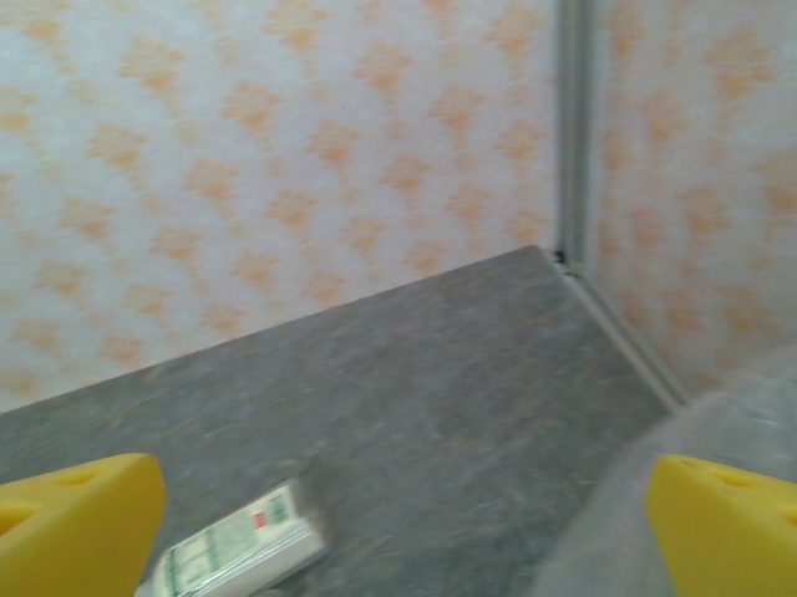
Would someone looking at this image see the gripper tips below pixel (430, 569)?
No.

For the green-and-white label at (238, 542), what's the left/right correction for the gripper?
About 13.2 cm to the left.

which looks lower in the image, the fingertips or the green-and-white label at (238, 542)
In the image, the green-and-white label at (238, 542) appears lower than the fingertips.

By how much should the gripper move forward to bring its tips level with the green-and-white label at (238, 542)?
That'd be 19.0 cm.

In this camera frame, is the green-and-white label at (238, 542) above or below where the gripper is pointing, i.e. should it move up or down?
Down from the camera's view.

